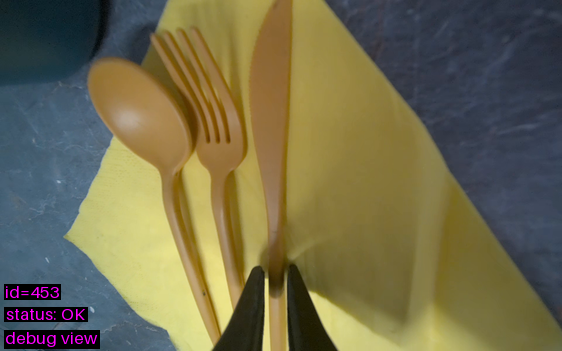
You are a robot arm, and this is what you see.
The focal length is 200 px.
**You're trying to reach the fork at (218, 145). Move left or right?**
left

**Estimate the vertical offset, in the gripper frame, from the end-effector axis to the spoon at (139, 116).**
70 millimetres up

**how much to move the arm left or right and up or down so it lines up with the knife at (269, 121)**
1 millimetre left; 70 millimetres up

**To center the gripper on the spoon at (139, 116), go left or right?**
left

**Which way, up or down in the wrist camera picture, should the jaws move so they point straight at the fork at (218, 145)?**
up

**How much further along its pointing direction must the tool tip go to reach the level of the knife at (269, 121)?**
9 millimetres

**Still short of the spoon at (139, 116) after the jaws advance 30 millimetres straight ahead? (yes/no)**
no

